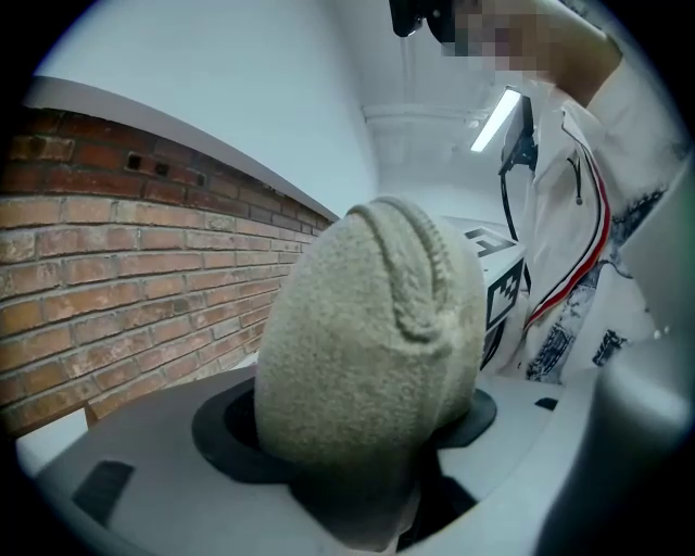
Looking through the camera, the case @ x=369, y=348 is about 5.9 centimeters away.
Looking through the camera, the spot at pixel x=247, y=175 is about 47.7 centimeters away.
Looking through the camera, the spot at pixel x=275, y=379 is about 6.4 centimeters away.
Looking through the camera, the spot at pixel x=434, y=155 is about 190.4 centimeters away.
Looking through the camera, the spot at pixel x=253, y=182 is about 51.3 centimeters away.
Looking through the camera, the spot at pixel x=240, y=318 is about 53.6 centimeters away.
